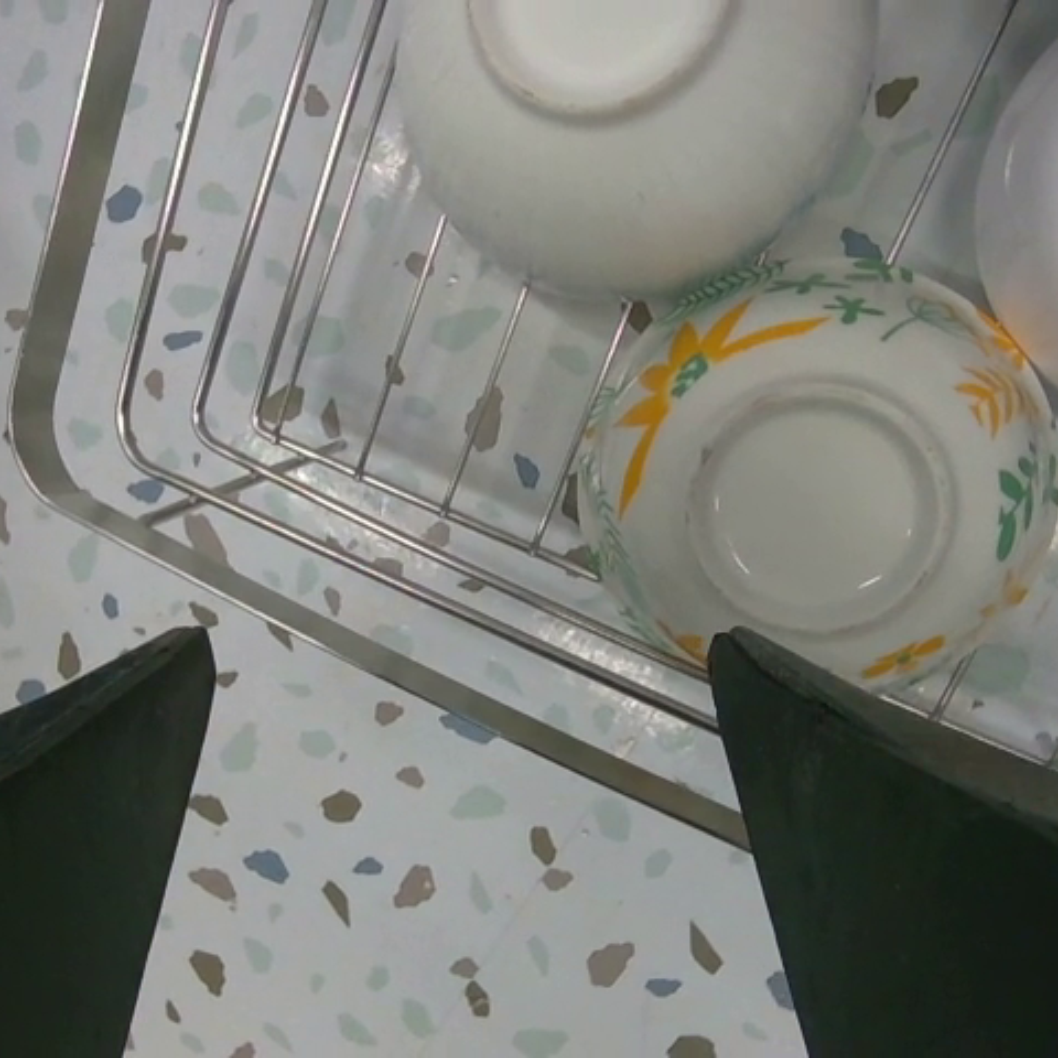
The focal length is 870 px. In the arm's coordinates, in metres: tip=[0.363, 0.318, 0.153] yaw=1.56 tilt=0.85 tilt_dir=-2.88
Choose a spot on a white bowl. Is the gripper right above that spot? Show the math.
White bowl: at (627, 144)
Going straight down, the gripper lands at: (585, 569)
Offset right in the picture ≈ 0.023 m
Offset up in the picture ≈ 0.098 m
Picture right, in the arm's axes = (cos(yaw), sin(yaw)) = (cos(1.56), sin(1.56)) = (0.011, 1.000)
Picture up, in the arm's axes = (-sin(yaw), cos(yaw)) = (-1.000, 0.011)
Move = offset right × picture right + offset up × picture up = 0.023 × (0.011, 1.000) + 0.098 × (-1.000, 0.011) = (-0.098, 0.024) m
New position = tip + move = (0.363, 0.318) + (-0.098, 0.024) = (0.265, 0.342) m
Distance to move = √((-0.098)² + 0.024²) = 0.101 m
Lined up (within 0.02 m)? 0.101 ≥ 0.02, so no
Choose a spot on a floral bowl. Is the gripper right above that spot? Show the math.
Floral bowl: at (823, 463)
Going straight down, the gripper lands at: (585, 569)
Offset right in the picture ≈ 0.064 m
Offset up in the picture ≈ 0.032 m
Picture right, in the arm's axes = (cos(yaw), sin(yaw)) = (cos(1.56), sin(1.56)) = (0.011, 1.000)
Picture up, in the arm's axes = (-sin(yaw), cos(yaw)) = (-1.000, 0.011)
Move = offset right × picture right + offset up × picture up = 0.064 × (0.011, 1.000) + 0.032 × (-1.000, 0.011) = (-0.031, 0.064) m
New position = tip + move = (0.363, 0.318) + (-0.031, 0.064) = (0.332, 0.382) m
Distance to move = √((-0.031)² + 0.064²) = 0.071 m
Lined up (within 0.02 m)? 0.071 ≥ 0.02, so no
